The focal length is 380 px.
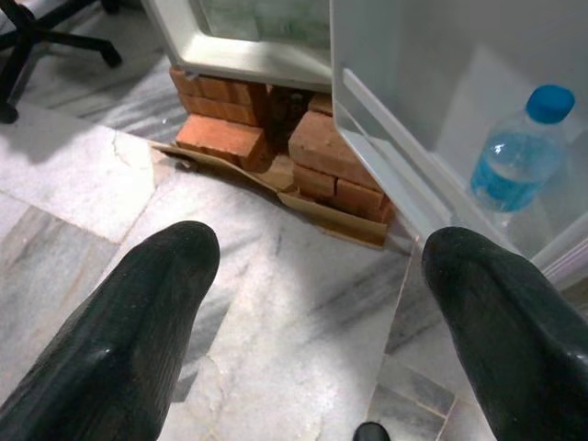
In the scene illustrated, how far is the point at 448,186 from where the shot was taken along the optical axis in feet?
1.203

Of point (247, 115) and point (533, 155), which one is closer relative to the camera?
point (533, 155)

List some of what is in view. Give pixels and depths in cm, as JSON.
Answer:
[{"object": "blue cap", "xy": [550, 105], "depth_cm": 29.0}]

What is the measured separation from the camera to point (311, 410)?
26.14 inches

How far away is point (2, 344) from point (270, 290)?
591mm

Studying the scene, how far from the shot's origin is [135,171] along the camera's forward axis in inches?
38.23

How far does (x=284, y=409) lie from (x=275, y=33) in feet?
2.368

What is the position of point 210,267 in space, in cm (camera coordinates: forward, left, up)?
(9.9, 2.3, -1.3)

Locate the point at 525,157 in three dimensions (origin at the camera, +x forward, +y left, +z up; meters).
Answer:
(0.327, -0.202, 0.055)

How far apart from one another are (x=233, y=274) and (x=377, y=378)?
0.354 metres

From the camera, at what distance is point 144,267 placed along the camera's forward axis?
0.070 m

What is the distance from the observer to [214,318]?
0.764 meters

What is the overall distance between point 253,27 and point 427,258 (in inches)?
30.68

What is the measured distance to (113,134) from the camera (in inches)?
40.95

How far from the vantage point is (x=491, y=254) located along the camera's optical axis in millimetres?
76

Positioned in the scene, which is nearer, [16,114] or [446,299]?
[446,299]

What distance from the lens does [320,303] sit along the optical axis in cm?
75.4

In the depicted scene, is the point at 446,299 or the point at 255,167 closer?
the point at 446,299
